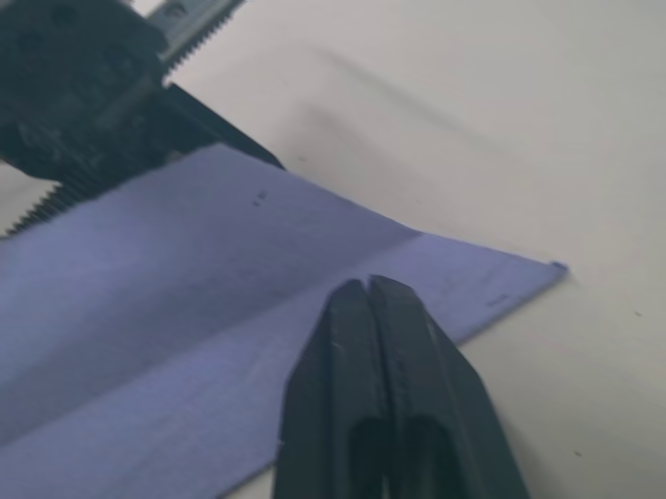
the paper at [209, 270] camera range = 109 mm
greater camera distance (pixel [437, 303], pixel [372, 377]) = pixel [437, 303]
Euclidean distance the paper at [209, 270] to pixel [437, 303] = 60 mm
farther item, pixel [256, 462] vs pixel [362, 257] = pixel [362, 257]
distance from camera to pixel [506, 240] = 111 mm
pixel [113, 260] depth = 112 mm
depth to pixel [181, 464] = 84 mm
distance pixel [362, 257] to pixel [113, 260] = 69 mm
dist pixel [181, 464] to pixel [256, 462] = 16 mm
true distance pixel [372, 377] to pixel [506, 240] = 67 mm
